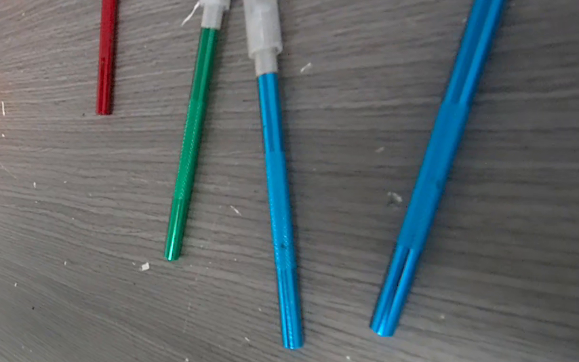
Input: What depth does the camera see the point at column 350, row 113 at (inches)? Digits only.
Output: 6.6
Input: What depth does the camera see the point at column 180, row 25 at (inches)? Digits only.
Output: 8.2
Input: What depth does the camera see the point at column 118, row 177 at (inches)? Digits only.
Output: 9.1
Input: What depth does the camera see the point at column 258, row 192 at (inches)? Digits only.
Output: 7.3
